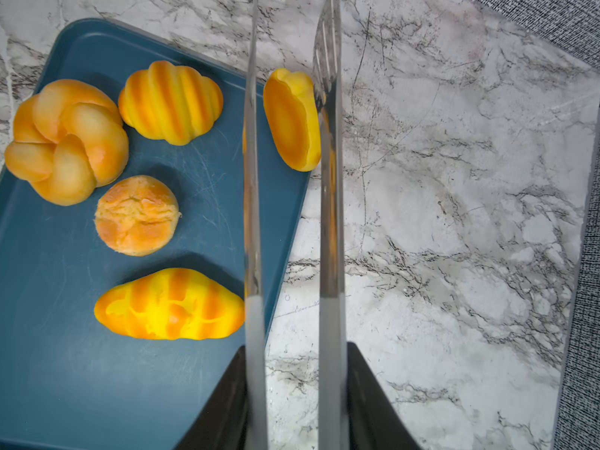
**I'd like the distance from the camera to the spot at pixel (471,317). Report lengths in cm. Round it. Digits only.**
33

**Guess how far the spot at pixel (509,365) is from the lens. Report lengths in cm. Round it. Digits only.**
34

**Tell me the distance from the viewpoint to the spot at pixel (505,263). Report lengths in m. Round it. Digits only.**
0.35

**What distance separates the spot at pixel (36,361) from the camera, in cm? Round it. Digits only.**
23

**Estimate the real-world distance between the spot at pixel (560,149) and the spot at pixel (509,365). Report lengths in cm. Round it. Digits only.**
30

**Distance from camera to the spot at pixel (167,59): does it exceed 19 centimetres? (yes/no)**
yes

